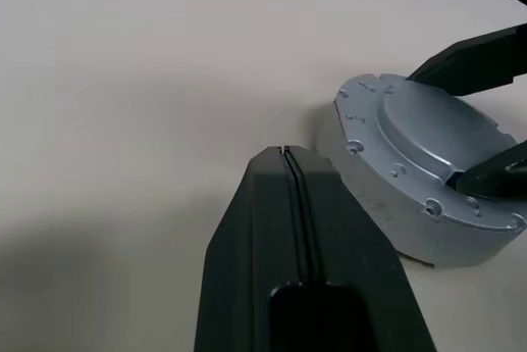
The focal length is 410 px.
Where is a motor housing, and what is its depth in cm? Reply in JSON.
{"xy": [404, 222], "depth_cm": 14.8}
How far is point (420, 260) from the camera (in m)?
0.157
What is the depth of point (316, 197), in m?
0.071
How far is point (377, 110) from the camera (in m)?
0.175
